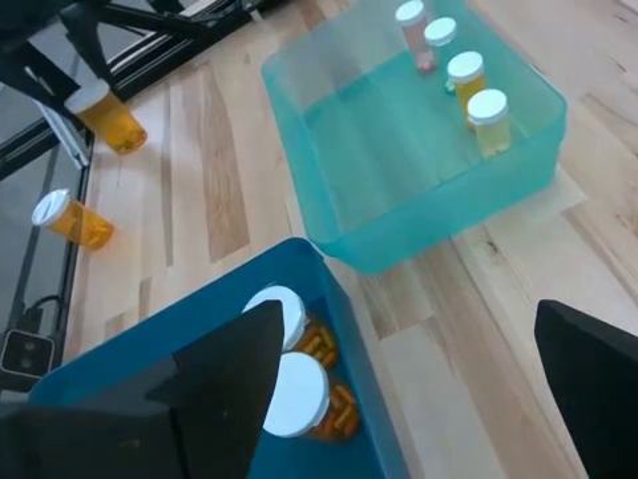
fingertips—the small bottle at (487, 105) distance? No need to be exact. 0.23 metres
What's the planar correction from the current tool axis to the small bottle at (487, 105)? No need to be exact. right by 0.07 metres / up by 0.04 metres
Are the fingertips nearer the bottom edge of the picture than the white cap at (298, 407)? no
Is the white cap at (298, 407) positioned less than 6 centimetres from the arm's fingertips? no
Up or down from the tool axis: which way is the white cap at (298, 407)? down
